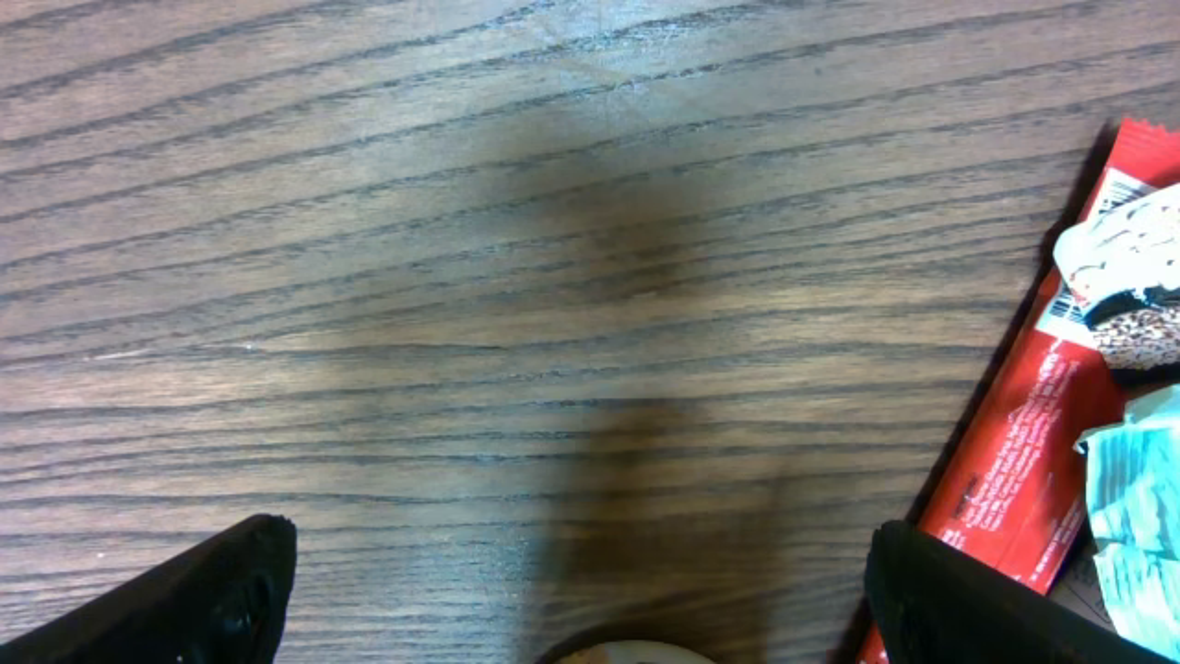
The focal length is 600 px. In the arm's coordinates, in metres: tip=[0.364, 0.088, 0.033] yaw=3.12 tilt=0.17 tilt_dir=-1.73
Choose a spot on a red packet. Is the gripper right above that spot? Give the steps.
Red packet: at (1005, 513)
Spot straight below the gripper: (580, 441)
Gap right in the image ≈ 0.090 m
Gap up in the image ≈ -0.011 m
Image right, in the arm's axes = (cos(yaw), sin(yaw)) = (cos(3.12), sin(3.12)) = (-1.000, 0.022)
Image up, in the arm's axes = (-sin(yaw), cos(yaw)) = (-0.022, -1.000)
Move = gap right × image right + gap up × image up = 0.090 × (-1.000, 0.022) + (-0.011) × (-0.022, -1.000) = (-0.090, 0.013) m
Target = tip + move = (0.364, 0.088) + (-0.090, 0.013) = (0.274, 0.101) m
Length of the move = √((-0.090)² + 0.013²) = 0.091 m
Lined up (within 0.02 m)? 0.091 ≥ 0.02, so no
